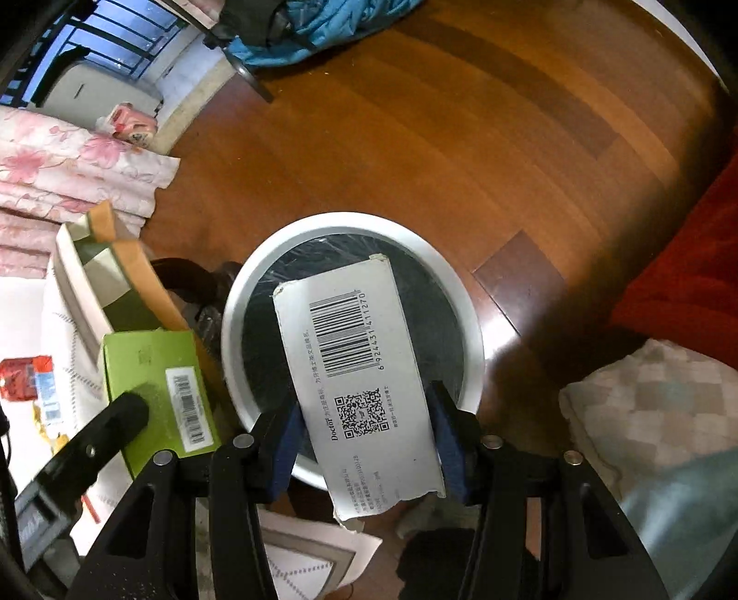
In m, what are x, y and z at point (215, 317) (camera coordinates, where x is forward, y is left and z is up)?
(0.521, 0.307, -0.008)

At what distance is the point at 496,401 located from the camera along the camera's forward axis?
0.417 m

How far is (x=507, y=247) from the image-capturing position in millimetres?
410

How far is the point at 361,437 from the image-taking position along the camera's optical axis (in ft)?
0.370

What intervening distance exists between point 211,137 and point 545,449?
1150 millimetres

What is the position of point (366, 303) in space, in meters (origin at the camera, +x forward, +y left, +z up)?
(0.118, 0.000, 0.004)

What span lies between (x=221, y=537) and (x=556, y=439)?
51.8 cm

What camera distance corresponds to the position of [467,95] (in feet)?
1.372

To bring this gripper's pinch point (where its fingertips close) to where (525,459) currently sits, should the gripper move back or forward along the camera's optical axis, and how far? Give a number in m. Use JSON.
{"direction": "back", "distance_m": 0.057}

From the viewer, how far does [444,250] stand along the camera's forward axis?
0.447 m

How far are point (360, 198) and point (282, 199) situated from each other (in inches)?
7.15

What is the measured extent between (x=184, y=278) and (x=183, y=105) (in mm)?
981

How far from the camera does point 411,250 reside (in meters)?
0.198

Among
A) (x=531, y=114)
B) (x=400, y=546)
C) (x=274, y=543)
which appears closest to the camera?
(x=274, y=543)

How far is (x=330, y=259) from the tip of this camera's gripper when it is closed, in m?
0.163

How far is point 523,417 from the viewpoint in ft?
1.312

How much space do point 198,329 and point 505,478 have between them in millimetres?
584

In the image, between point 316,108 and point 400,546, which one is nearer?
point 400,546

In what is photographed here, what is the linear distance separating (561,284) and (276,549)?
0.526 metres

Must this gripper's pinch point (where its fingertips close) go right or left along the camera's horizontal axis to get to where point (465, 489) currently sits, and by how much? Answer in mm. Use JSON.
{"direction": "right", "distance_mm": 27}

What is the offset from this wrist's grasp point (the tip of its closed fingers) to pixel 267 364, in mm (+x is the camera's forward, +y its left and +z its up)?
(166, 109, -19)

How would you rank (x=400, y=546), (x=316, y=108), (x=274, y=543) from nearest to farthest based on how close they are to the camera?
(x=274, y=543) → (x=400, y=546) → (x=316, y=108)

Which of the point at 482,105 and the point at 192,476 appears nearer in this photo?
the point at 192,476

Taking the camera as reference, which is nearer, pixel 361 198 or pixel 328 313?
pixel 328 313

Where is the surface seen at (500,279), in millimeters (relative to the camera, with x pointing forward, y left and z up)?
(416, -212, 54)

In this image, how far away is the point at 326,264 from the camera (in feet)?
0.894

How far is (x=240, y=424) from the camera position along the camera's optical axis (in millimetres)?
449
